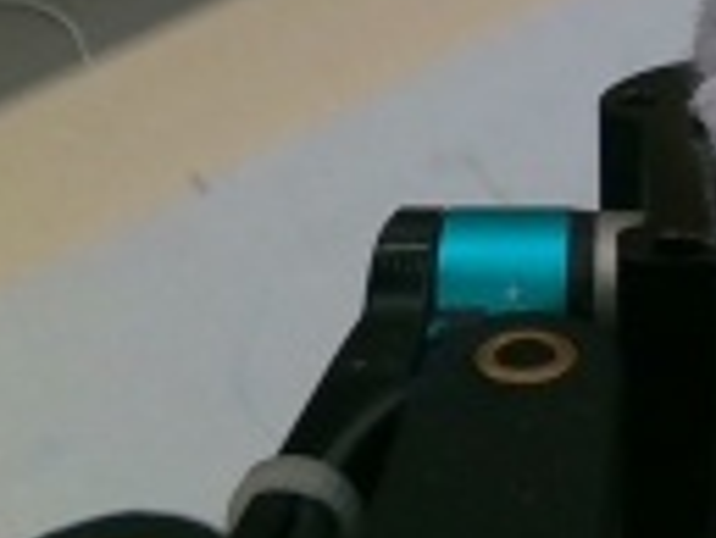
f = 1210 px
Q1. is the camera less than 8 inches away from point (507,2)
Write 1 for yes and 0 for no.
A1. 0

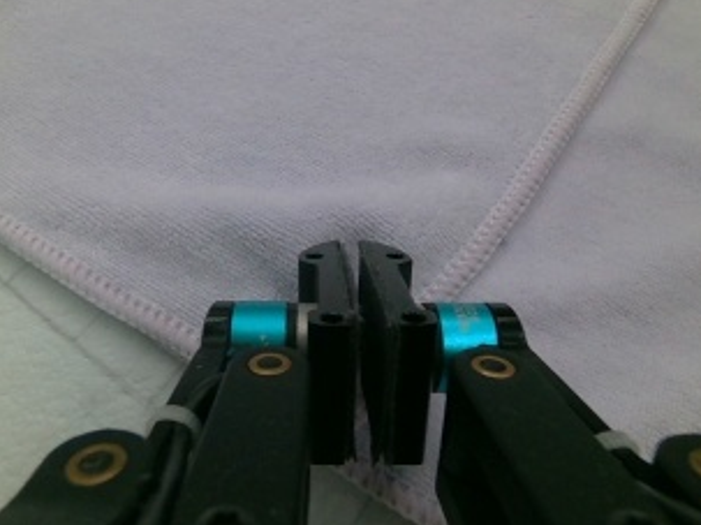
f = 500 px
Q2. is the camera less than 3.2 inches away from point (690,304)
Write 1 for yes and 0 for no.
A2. 0

